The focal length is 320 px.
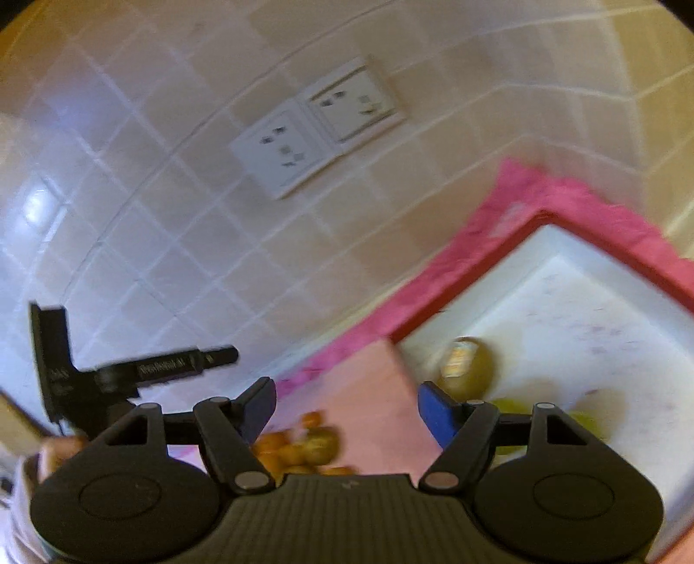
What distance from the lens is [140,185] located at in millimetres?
304

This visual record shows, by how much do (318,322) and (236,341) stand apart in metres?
0.121

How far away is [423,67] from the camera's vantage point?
283mm

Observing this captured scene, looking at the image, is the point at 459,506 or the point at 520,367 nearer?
the point at 459,506

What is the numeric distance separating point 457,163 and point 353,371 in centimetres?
28.6

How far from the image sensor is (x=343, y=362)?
414mm

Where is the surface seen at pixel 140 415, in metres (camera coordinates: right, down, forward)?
(-0.056, 0.029, 0.073)

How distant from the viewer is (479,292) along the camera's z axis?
0.320 m

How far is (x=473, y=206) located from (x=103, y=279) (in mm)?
507

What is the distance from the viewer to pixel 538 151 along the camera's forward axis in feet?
1.113

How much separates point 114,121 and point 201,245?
19.4 cm

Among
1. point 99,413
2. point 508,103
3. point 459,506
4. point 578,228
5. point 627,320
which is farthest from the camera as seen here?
point 508,103

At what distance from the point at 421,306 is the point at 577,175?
0.255 metres

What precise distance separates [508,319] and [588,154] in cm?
20.8

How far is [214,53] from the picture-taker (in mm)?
241

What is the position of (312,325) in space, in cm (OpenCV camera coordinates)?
(-4.9, 2.3, 45.1)

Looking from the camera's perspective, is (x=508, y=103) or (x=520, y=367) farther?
(x=508, y=103)

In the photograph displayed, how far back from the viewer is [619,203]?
246mm

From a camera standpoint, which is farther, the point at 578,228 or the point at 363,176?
the point at 363,176

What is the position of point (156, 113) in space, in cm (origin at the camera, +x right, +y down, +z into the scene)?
(-20.8, -21.2, 26.4)

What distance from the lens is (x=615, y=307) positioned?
0.762 ft

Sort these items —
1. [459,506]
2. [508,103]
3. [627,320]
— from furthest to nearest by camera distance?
1. [508,103]
2. [627,320]
3. [459,506]

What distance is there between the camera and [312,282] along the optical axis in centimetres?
41.5
